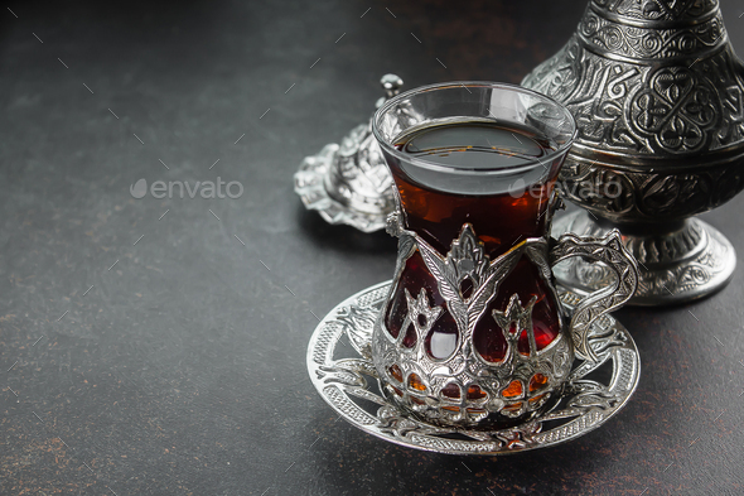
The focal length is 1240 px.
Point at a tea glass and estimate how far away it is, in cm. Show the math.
Location: (483, 256)
Edge pixels: (478, 82), (488, 423)
Span in pixels = √((488 − 478)² + (423 − 82)²) = 341 px
Real span ≈ 10.6 cm
Depth = focal length × real span / span in pixels = 1240 × 10.6 / 341 = 38.5 cm
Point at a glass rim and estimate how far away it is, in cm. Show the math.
Location: (470, 169)
Edge pixels: (372, 126), (576, 131)
Span in pixels = √((576 − 372)² + (131 − 126)²) = 204 px
Real span ≈ 6.0 cm
Depth = focal length × real span / span in pixels = 1240 × 6.0 / 204 = 36.5 cm
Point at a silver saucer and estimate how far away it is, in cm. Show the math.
Location: (401, 428)
Edge pixels: (308, 370), (628, 398)
Span in pixels = √((628 − 308)² + (398 − 370)²) = 321 px
Real span ≈ 10.4 cm
Depth = focal length × real span / span in pixels = 1240 × 10.4 / 321 = 40.2 cm
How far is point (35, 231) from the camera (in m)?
0.543
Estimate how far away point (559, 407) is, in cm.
39.7
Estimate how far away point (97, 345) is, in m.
0.470
